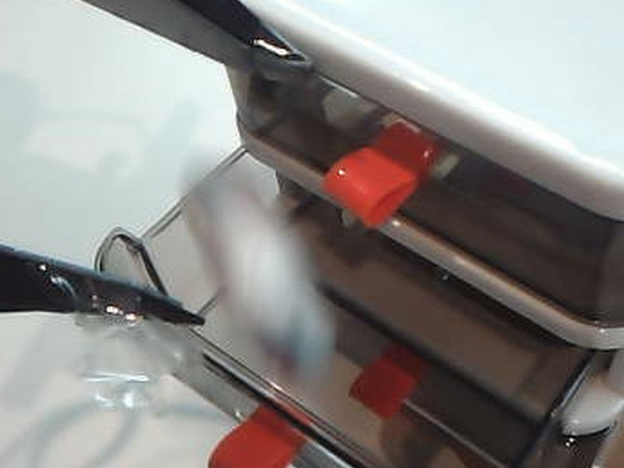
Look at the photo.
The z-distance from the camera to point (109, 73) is 56.5 cm.
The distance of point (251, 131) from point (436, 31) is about 7.0 cm.
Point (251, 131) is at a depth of 23.0 cm.
